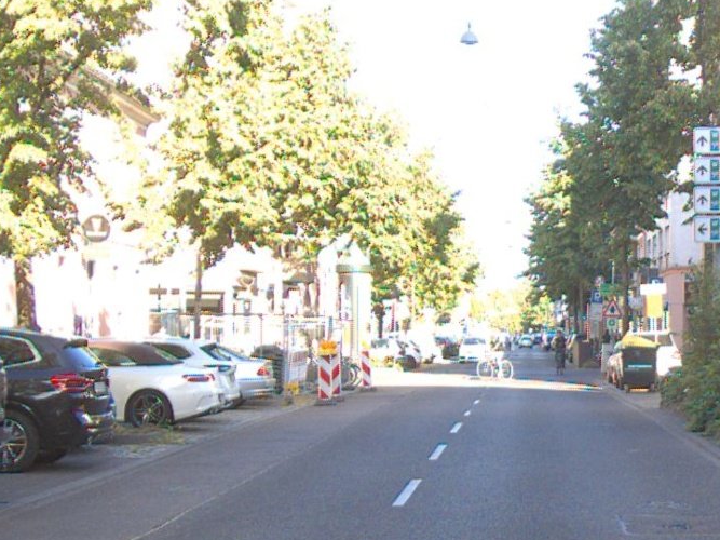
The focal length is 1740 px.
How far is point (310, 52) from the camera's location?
173 feet

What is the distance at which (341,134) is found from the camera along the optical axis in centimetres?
5270

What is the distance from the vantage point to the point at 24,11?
2278 cm

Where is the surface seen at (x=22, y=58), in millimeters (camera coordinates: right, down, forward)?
(-4620, -2775, 25058)

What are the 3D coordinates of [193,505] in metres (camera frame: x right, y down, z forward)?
(-1.54, 2.11, 16.59)

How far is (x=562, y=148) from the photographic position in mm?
62043

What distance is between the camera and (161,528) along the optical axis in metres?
15.0

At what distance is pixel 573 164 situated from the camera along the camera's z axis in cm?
6213

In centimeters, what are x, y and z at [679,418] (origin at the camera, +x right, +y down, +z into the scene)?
(568, 252, 3059)

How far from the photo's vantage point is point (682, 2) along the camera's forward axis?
36.0m

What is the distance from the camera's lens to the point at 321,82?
52.1 meters

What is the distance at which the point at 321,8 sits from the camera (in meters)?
53.8
